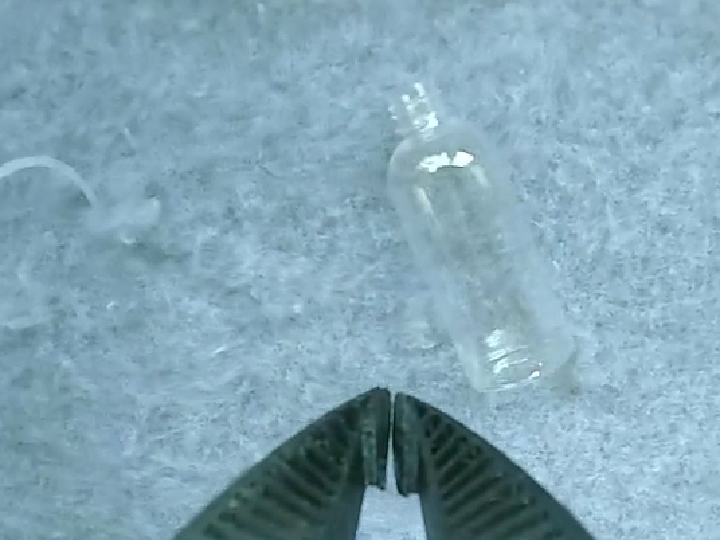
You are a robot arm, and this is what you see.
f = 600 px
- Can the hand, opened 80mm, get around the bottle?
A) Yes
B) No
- A) Yes
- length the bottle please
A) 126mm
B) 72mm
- A) 126mm
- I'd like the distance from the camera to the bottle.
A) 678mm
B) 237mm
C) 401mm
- B) 237mm
